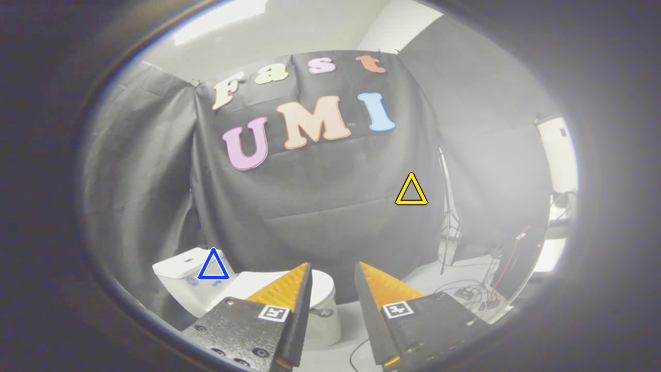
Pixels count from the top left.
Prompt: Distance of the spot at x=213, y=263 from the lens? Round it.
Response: about 44 centimeters

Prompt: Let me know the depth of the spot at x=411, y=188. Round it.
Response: about 88 centimeters

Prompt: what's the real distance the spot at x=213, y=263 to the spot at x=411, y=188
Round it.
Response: about 106 centimeters

